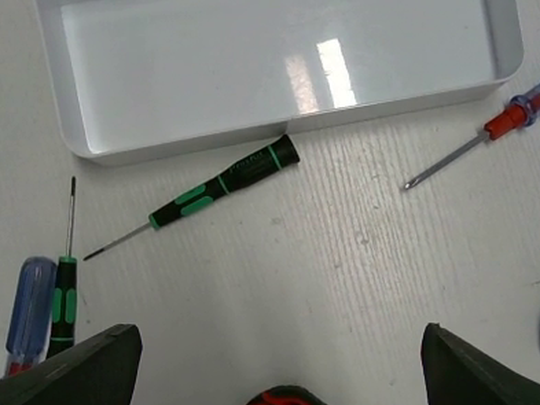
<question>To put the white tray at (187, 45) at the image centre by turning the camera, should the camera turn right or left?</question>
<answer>left</answer>
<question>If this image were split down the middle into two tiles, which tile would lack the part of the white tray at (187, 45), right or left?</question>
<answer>right</answer>
